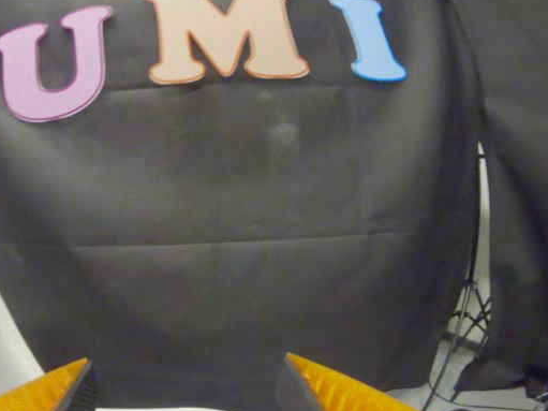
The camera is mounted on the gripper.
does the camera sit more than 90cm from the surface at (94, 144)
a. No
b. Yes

a

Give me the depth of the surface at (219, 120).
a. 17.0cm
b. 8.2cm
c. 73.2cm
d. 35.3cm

c

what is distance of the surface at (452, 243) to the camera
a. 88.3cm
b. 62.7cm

a

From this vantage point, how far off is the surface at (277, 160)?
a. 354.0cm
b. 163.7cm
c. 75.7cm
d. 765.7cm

c

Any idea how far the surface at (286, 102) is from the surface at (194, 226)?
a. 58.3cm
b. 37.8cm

b

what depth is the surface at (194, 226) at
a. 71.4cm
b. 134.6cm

a

